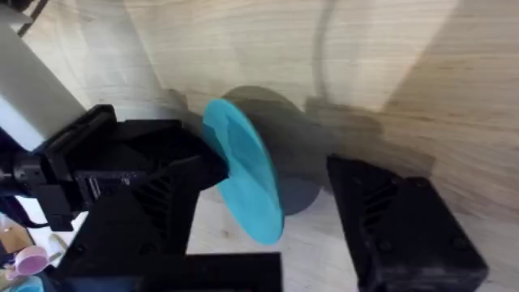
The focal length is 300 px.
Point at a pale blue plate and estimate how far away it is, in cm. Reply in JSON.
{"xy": [249, 187], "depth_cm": 22.5}
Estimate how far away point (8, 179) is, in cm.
22.9
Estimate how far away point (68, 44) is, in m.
0.336
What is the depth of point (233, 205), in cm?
26.3
